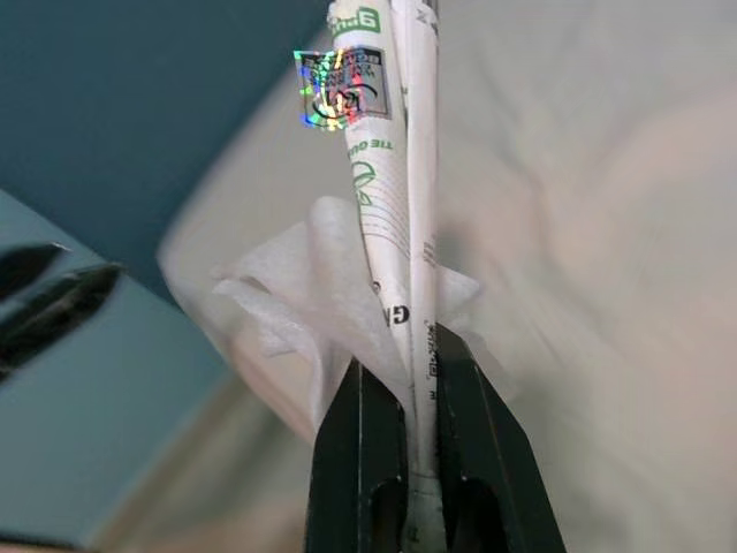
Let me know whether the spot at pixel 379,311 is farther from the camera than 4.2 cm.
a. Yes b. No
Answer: a. Yes
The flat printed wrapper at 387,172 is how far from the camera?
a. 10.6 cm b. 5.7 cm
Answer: a. 10.6 cm
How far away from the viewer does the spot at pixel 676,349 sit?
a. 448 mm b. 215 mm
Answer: b. 215 mm
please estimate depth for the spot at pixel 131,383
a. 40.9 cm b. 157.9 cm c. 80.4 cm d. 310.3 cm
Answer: c. 80.4 cm
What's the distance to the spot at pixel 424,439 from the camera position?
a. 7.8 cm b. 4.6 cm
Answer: a. 7.8 cm
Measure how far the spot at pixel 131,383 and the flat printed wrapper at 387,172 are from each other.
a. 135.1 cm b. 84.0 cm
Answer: b. 84.0 cm
